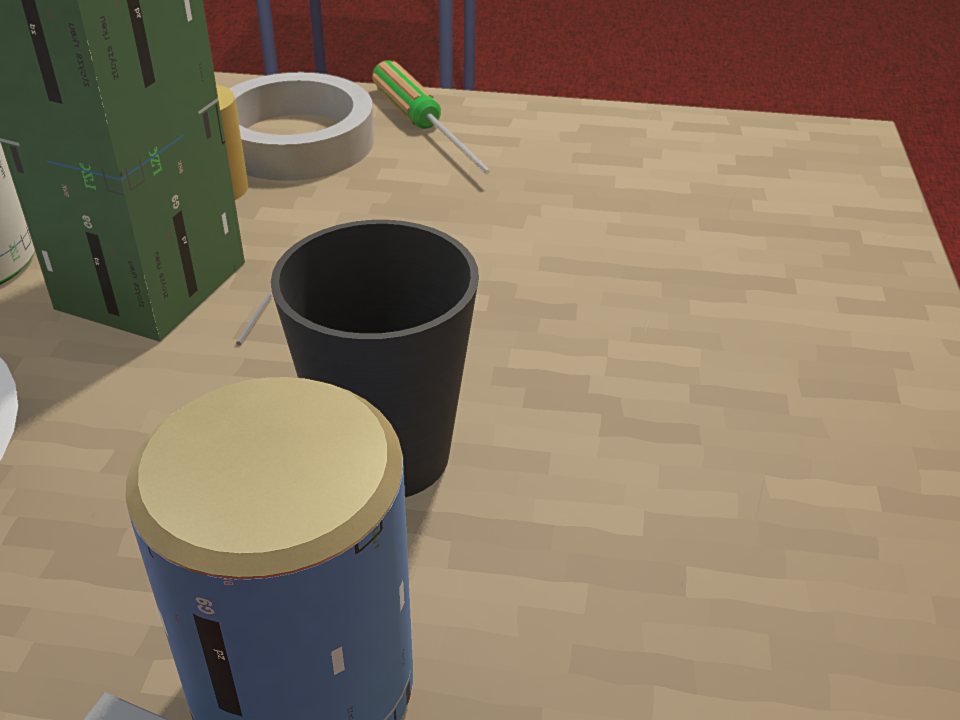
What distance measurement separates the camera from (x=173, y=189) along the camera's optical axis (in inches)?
18.13

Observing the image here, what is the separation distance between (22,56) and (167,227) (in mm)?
94

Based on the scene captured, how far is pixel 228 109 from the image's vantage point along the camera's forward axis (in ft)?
1.813

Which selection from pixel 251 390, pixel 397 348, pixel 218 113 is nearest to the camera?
pixel 251 390

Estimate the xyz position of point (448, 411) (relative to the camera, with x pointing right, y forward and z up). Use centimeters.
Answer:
(-1.2, 38.9, -2.0)

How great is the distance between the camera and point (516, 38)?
290.6cm

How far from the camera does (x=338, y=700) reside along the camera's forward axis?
11.38 inches

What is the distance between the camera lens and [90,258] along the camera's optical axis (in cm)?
46.5

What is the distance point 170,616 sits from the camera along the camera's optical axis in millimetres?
272

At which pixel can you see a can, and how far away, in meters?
(279, 552), 0.247 meters

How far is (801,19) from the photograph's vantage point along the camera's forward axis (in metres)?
3.050

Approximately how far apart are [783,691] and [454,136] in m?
0.394

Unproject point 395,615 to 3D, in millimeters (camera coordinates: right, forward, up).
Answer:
(-25, 293, -74)

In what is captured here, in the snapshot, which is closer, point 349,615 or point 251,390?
point 349,615

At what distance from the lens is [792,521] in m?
0.402

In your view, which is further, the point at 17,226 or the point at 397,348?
the point at 17,226

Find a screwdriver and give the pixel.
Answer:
(415, 102)

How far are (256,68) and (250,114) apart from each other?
7.259 feet

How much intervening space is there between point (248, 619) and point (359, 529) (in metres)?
0.036
